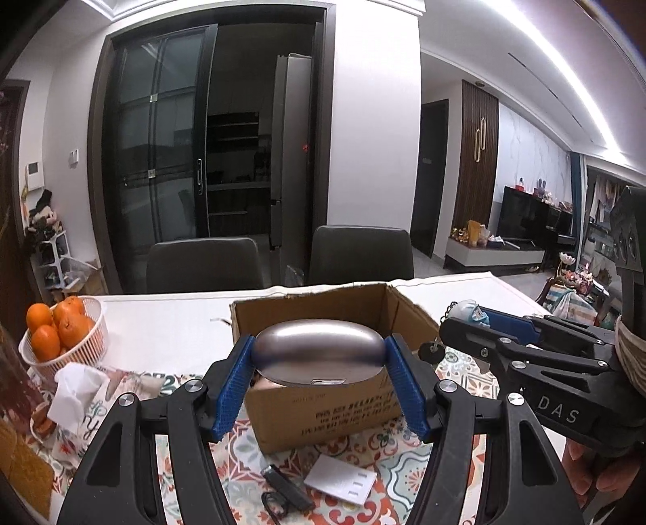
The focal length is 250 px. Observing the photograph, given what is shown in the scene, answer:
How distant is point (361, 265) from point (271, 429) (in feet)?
2.303

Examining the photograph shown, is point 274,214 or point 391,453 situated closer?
point 391,453

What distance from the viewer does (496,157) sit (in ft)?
7.404

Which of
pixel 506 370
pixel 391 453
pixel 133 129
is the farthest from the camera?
pixel 133 129

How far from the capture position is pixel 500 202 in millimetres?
2539

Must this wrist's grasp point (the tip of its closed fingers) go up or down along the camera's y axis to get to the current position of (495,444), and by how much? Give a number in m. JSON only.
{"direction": "down", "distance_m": 0.020}

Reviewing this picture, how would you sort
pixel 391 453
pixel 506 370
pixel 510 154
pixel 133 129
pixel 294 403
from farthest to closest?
pixel 510 154 → pixel 133 129 → pixel 391 453 → pixel 294 403 → pixel 506 370

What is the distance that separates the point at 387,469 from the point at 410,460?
3.5 centimetres

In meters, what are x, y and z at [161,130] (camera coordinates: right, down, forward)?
(-0.963, -0.873, 1.087)

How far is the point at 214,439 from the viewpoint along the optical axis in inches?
2.33

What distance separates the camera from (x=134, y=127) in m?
1.017

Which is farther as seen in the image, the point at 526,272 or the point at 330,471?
the point at 526,272

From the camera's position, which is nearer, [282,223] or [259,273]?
[259,273]

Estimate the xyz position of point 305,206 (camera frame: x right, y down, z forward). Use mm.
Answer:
(-96, -453, 1610)

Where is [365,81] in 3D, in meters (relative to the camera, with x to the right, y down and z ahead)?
(0.271, -1.144, 1.124)

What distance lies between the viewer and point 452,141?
90.37 inches

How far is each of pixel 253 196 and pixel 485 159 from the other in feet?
9.804

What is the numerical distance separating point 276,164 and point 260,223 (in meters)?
1.833

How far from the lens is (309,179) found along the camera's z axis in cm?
148.0

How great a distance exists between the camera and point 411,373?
3.27 inches

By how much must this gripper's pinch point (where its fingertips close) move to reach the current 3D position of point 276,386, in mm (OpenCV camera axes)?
(-37, 61, 65)

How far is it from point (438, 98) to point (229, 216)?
10.475 feet

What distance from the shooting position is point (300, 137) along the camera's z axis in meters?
1.409

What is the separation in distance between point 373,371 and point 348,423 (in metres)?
0.218

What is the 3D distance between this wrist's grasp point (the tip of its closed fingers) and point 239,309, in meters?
0.206

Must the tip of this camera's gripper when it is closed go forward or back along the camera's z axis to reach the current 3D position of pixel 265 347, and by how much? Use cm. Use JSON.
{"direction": "back", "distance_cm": 3.5}

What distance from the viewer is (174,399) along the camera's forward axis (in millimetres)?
63
